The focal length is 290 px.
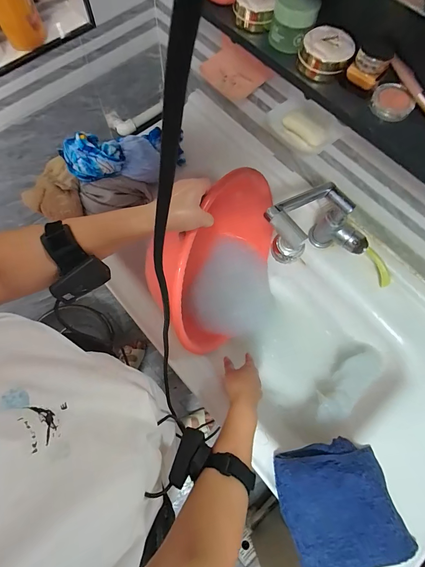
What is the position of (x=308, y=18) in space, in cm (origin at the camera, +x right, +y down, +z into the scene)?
(13.3, -37.2, 42.0)

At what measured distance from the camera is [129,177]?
0.611 meters

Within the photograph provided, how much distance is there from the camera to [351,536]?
46.8cm

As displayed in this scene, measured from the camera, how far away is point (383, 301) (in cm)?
66.1

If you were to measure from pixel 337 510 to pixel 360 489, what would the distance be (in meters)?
0.052

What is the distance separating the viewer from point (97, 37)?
0.697m

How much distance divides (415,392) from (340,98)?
58.3cm

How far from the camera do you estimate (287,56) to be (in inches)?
18.13

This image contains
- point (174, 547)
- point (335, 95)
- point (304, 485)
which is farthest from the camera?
point (304, 485)

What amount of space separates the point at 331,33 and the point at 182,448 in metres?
0.627

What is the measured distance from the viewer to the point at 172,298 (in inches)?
17.73

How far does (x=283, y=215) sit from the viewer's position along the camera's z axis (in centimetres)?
41.6

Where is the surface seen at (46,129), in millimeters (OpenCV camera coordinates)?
(-443, -408, 761)

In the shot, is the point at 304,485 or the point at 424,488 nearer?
the point at 304,485

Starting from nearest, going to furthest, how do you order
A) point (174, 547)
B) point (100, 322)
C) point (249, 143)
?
point (174, 547) → point (249, 143) → point (100, 322)

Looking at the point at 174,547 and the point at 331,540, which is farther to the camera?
the point at 331,540

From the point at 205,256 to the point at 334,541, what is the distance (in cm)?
57.4

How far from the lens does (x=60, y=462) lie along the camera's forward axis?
23.4 cm

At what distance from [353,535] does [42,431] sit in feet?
1.686

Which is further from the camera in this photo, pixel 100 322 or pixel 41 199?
pixel 100 322

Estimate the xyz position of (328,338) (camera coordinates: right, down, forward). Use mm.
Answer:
(278, 134, 717)

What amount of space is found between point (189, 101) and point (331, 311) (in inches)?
26.90

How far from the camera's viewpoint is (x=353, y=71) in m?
0.413
